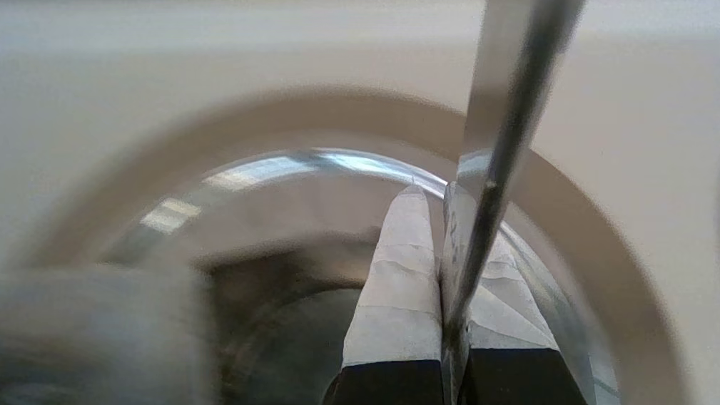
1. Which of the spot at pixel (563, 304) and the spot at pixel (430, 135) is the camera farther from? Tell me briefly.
The more distant is the spot at pixel (430, 135).
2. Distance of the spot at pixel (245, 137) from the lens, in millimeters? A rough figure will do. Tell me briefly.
Around 266mm.
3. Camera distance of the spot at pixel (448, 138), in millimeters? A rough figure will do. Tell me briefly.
It's 262mm away.
